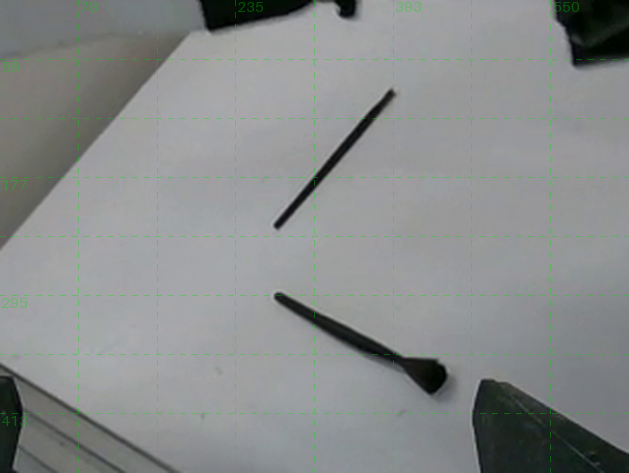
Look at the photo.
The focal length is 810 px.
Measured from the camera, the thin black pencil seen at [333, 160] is 740 mm away.
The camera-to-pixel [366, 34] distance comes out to 857 mm.
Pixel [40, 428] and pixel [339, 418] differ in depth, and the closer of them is pixel [339, 418].
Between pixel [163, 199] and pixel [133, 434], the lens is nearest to pixel [133, 434].
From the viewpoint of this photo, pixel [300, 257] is 678 mm away.
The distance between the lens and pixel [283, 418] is 577 mm.
